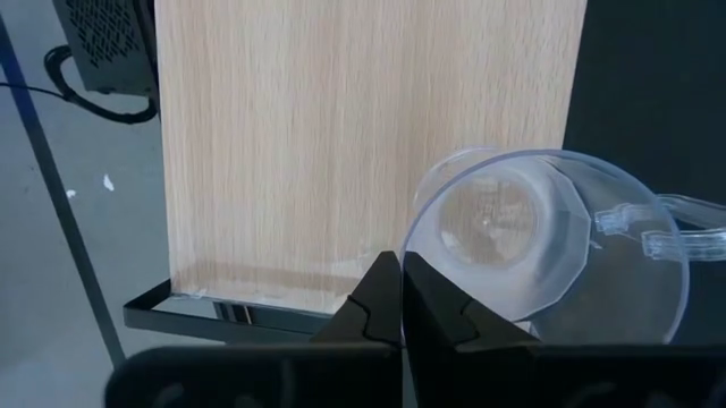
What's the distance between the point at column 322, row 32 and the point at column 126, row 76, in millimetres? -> roughly 642 millimeters
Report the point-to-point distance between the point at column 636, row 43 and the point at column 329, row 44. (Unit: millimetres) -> roughly 134 millimeters
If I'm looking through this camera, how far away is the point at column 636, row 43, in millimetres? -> roughly 156 millimeters
